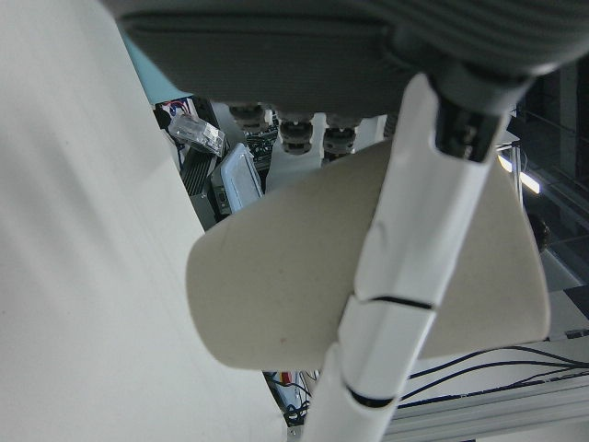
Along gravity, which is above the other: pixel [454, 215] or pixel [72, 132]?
Pixel [454, 215]

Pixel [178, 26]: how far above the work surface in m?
0.175 metres

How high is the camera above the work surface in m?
0.198 metres

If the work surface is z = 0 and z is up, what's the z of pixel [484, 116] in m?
0.221 metres

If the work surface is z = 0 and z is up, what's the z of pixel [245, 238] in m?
0.164 metres

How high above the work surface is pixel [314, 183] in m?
0.187 metres

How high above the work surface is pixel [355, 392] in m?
0.188 metres

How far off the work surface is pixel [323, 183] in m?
0.190 metres

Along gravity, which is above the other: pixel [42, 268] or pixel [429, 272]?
Pixel [429, 272]

